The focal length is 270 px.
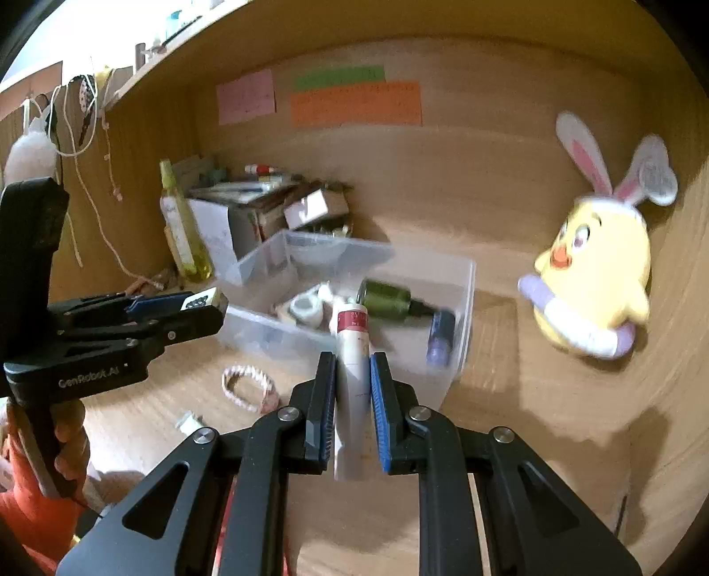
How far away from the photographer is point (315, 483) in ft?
0.576

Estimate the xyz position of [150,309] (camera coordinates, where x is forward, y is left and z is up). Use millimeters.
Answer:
(159, 143, -11)

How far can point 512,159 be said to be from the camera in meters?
0.274

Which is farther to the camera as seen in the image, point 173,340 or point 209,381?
point 209,381

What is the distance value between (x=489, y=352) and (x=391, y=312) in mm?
120

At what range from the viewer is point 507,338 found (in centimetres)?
27.8

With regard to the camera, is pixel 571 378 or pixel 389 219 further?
pixel 389 219

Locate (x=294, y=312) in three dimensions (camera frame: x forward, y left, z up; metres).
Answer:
(0.303, 0.061, -0.021)

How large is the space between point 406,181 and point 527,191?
0.173 meters

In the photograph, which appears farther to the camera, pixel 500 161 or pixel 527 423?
pixel 500 161

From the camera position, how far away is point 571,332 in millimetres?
185

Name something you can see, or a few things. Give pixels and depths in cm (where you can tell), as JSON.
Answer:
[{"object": "clear bin", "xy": [465, 310]}, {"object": "red-capped tube", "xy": [352, 350], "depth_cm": 11.8}]

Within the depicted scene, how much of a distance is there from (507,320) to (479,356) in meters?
0.076

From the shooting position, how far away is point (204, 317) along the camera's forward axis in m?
0.153

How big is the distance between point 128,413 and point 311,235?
1.073 feet

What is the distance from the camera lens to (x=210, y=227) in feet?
1.218

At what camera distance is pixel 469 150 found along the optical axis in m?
0.297

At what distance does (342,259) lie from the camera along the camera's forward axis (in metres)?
0.352
